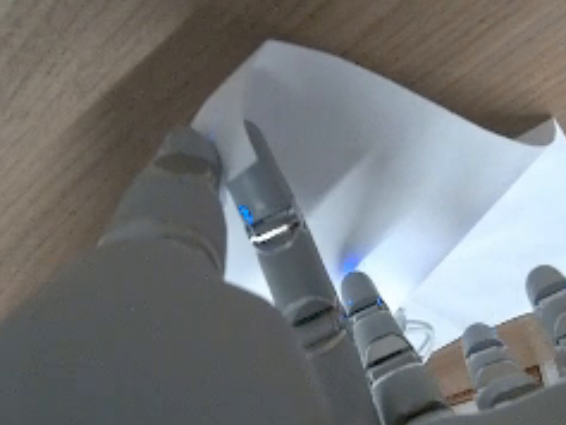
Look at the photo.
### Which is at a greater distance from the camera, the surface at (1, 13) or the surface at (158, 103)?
That would be the surface at (158, 103).

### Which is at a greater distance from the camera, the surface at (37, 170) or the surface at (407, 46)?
That would be the surface at (37, 170).

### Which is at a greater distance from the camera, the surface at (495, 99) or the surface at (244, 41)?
That would be the surface at (495, 99).

